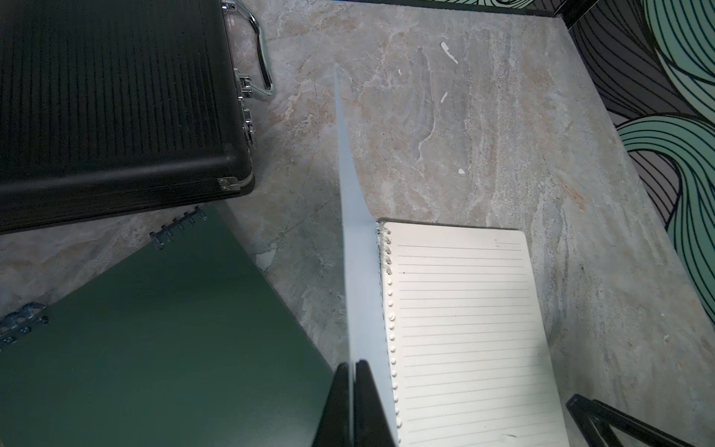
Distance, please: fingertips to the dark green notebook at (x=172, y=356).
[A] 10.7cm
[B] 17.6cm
[B] 17.6cm

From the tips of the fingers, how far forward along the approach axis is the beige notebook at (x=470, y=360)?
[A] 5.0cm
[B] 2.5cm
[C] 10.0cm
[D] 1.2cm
[C] 10.0cm

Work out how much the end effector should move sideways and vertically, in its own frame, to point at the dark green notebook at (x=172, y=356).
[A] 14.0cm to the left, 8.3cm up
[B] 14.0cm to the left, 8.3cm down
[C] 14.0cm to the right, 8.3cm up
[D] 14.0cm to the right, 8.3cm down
[B] 14.0cm to the left, 8.3cm down

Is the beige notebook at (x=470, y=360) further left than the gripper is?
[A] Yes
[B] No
[B] No

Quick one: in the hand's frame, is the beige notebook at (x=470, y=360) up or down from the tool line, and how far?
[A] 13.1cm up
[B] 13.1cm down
[B] 13.1cm down

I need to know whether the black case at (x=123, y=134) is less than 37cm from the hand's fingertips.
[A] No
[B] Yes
[B] Yes

